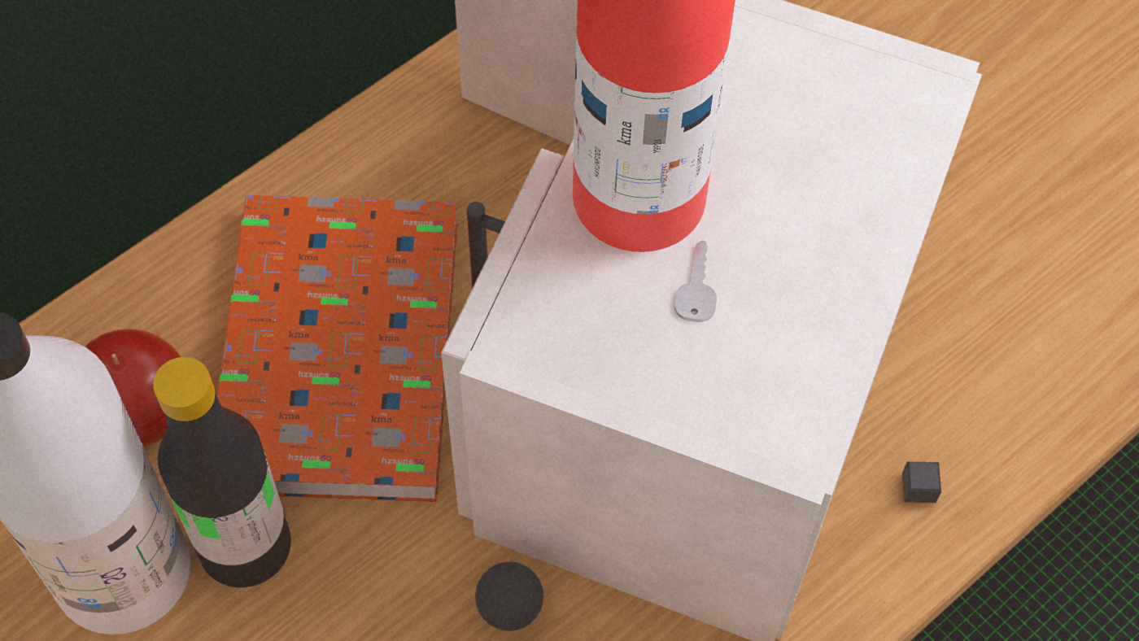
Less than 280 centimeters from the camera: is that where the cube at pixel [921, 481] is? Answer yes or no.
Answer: Yes.
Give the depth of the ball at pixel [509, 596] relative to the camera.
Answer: Roughly 111.3 centimeters.
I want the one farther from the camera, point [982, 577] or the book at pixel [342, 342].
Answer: Point [982, 577].
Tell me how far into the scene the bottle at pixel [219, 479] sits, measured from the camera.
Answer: Roughly 102.6 centimeters.
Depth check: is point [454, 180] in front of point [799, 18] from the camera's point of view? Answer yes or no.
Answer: No.
